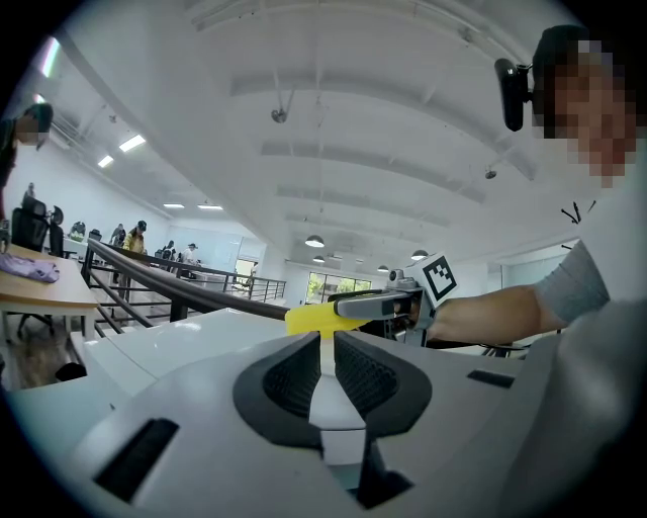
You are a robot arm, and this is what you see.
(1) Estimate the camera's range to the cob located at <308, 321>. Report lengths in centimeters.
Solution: around 20.3 centimeters
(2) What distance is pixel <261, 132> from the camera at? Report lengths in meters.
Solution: around 2.367 meters
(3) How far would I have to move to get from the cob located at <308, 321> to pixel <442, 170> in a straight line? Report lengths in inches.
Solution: around 157.2 inches
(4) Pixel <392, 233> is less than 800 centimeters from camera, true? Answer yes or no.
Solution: yes
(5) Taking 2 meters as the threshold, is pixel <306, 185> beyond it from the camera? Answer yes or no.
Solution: yes
